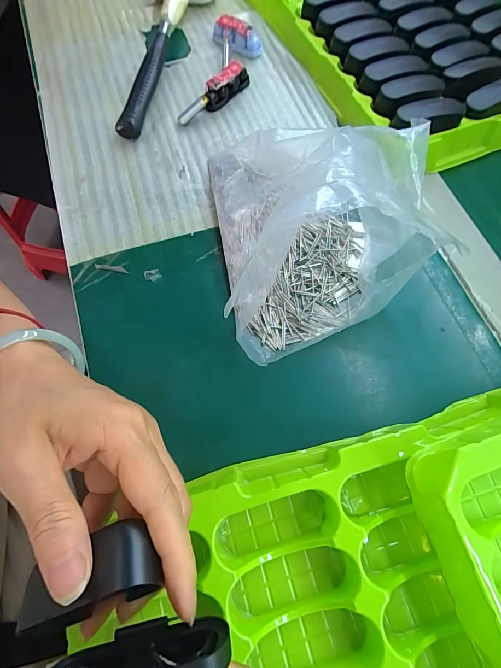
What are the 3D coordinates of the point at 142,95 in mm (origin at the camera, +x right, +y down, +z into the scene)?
(-100, -220, 327)

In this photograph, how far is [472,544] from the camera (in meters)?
0.169

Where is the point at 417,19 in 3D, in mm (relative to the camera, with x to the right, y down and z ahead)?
(166, -313, 352)

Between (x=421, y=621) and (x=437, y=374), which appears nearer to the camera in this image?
(x=421, y=621)

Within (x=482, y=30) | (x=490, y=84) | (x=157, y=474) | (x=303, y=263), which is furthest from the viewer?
(x=482, y=30)

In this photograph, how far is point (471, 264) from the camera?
28.8 cm

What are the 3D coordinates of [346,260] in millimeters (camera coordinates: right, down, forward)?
(78, -60, 287)

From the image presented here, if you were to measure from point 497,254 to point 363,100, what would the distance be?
0.588ft

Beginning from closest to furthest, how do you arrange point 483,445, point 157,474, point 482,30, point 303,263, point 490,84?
point 157,474 → point 483,445 → point 303,263 → point 490,84 → point 482,30

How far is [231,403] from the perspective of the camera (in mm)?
255

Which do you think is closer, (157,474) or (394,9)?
(157,474)

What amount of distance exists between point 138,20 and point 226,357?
405mm

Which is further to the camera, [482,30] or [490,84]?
[482,30]

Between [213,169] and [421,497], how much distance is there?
0.940 ft

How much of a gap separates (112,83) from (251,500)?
408 mm

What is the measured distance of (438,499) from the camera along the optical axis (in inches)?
7.11

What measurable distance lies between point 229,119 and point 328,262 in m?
0.183

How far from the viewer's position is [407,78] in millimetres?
305

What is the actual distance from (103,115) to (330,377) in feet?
1.091

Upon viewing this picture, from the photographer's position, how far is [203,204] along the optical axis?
30.8 centimetres

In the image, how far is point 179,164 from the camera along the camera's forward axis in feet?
1.050

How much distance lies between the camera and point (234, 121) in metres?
0.344

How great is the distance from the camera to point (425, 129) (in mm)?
266
